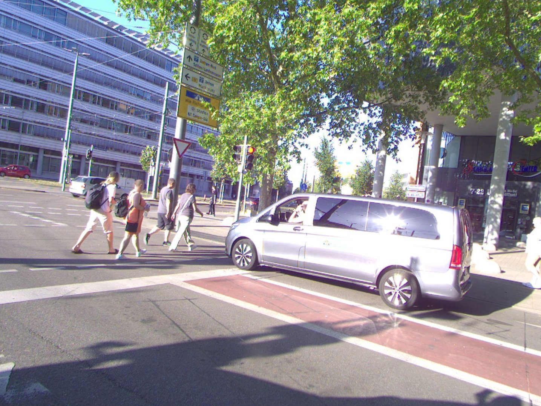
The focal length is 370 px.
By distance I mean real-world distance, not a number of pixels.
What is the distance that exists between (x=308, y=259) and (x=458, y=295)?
2.74 m

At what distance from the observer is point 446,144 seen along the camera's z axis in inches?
1542

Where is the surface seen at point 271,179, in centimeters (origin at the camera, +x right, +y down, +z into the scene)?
(7, -108, 1783)

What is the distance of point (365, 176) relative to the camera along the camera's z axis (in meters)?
44.2

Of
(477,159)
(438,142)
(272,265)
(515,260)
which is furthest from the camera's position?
(477,159)

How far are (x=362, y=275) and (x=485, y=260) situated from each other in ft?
33.1

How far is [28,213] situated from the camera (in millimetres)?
14090

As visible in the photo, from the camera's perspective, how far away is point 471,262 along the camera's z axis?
21.6ft

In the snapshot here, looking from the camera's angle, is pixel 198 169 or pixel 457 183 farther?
pixel 198 169

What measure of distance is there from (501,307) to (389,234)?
3.17 metres

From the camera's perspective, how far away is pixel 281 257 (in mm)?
7684

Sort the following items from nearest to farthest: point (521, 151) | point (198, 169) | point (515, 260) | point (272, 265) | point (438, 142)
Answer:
point (272, 265), point (515, 260), point (438, 142), point (521, 151), point (198, 169)

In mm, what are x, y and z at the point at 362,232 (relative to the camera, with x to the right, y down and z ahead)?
(1704, 526, 6755)

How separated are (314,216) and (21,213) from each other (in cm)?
1145

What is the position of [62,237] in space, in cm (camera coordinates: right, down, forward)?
(-520, 84, 963)

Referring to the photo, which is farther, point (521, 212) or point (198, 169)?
point (198, 169)

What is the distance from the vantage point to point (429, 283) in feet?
19.9

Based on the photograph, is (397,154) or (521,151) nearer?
(397,154)

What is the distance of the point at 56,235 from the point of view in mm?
9980

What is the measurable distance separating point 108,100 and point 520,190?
60198 millimetres

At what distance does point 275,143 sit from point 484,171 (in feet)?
85.2

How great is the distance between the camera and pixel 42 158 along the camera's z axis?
56814 mm

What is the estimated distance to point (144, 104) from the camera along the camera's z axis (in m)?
68.5
